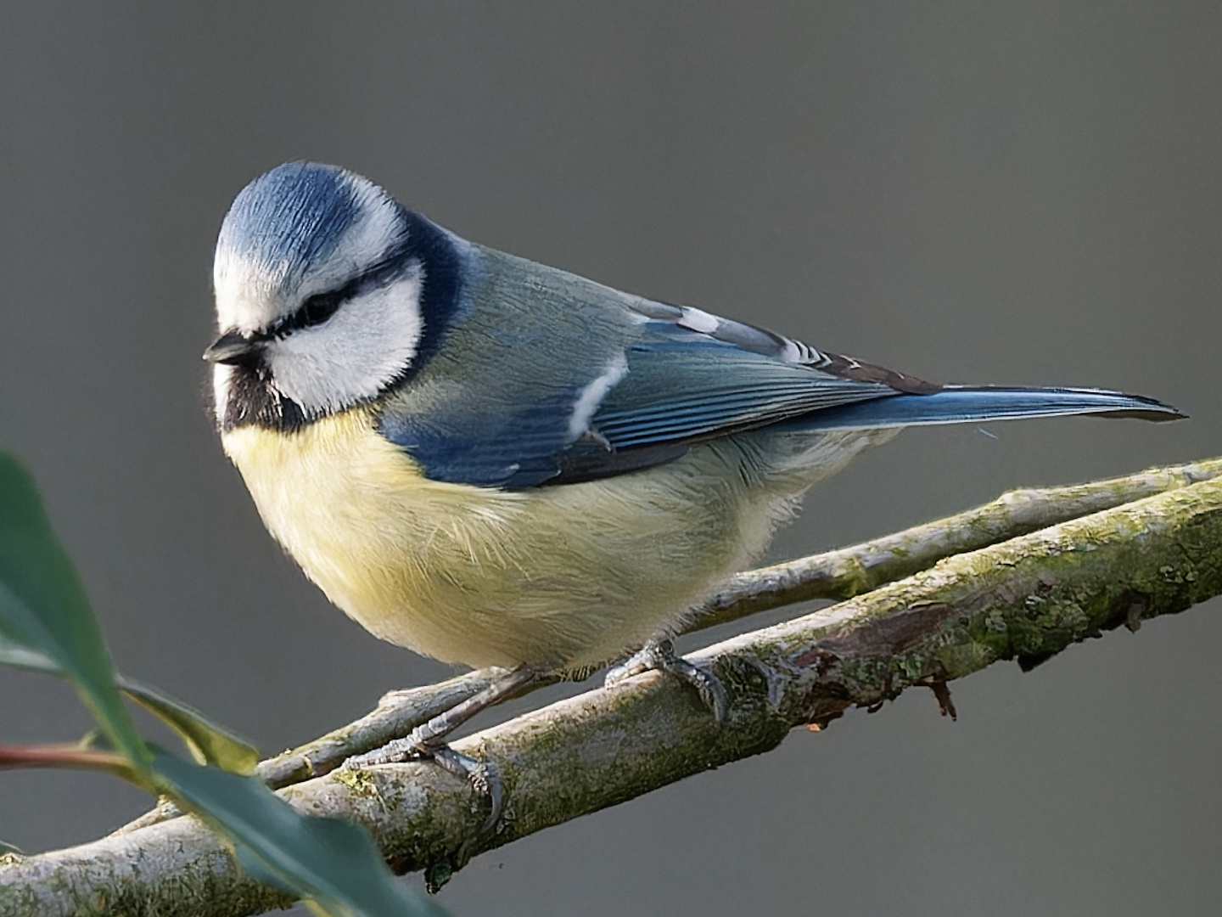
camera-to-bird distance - 19.7 centimetres.
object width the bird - 5.2 centimetres.
